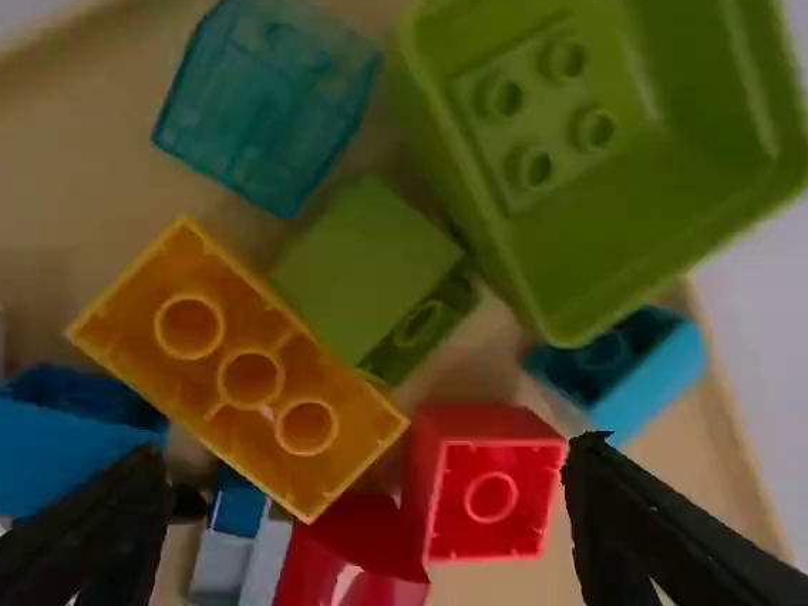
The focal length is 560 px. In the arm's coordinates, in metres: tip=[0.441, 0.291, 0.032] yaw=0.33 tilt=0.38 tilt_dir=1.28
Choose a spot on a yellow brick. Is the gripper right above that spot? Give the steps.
Yellow brick: pixel (241, 367)
Going straight down, the gripper lands at: (339, 407)
Offset right in the picture ~ -0.021 m
Offset up in the picture ~ 0.010 m
Picture right, in the arm's axes = (cos(yaw), sin(yaw)) = (cos(0.33), sin(0.33)) = (0.946, 0.324)
Picture up, in the arm's axes = (-sin(yaw), cos(yaw)) = (-0.324, 0.946)
Move = offset right * picture right + offset up * picture up = -0.021 * (0.946, 0.324) + 0.010 * (-0.324, 0.946) = (-0.023, 0.003) m
Goal = tip + move = (0.441, 0.291) + (-0.023, 0.003) = (0.418, 0.294) m
Length of the move = sqrt((-0.023)**2 + 0.003**2) = 0.023 m
Lined up (within 0.02 m)? 0.023 >= 0.02, so no
